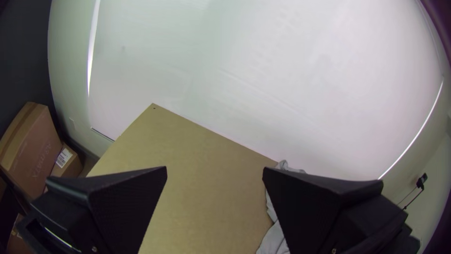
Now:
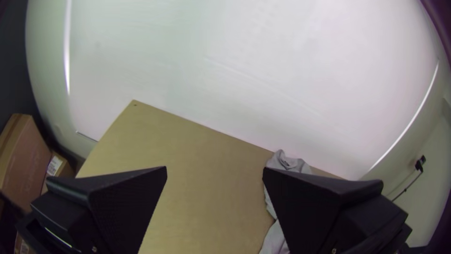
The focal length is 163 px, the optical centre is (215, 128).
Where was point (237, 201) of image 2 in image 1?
[241, 202]
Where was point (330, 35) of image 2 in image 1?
[335, 55]
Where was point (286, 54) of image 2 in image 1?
[294, 72]
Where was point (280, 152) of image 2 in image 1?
[284, 162]
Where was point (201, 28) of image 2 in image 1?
[219, 44]
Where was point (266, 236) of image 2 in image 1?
[264, 237]
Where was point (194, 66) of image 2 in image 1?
[211, 77]
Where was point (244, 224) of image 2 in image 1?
[245, 223]
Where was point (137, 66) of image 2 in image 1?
[159, 73]
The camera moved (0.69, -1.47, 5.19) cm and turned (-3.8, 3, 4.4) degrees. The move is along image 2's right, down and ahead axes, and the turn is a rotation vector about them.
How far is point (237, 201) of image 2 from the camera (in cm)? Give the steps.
Same point in image 1: (241, 202)
Lens distortion: too large to triangulate
Depth by eye ~ 41.3 cm
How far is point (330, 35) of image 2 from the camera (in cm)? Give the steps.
Same point in image 1: (335, 55)
Lens distortion: too large to triangulate
Depth by eye ~ 33.7 cm
